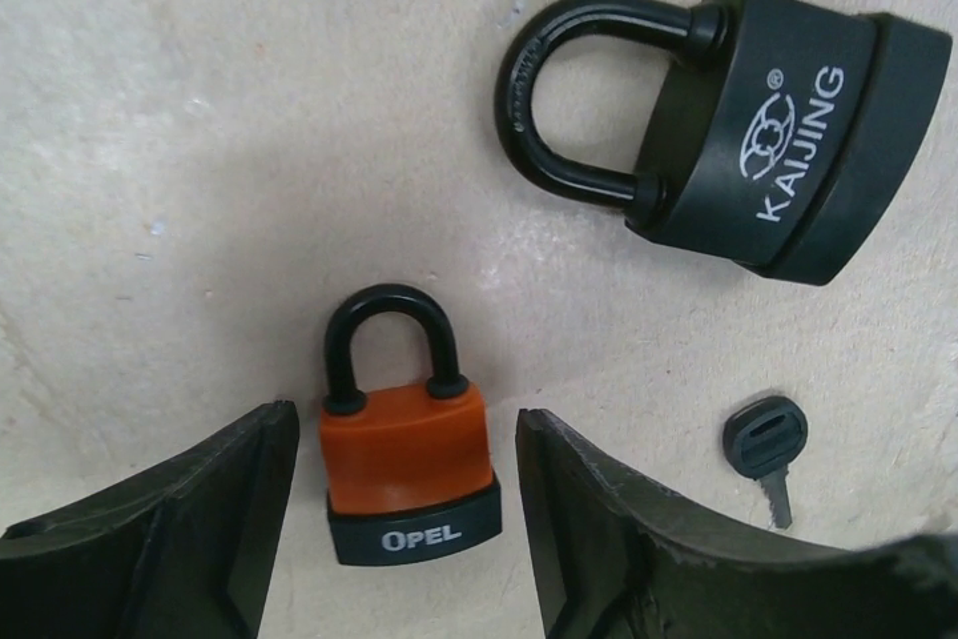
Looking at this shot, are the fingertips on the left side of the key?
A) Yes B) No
A
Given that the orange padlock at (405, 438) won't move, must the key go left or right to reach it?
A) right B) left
B
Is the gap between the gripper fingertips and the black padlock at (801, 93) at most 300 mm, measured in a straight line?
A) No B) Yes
B
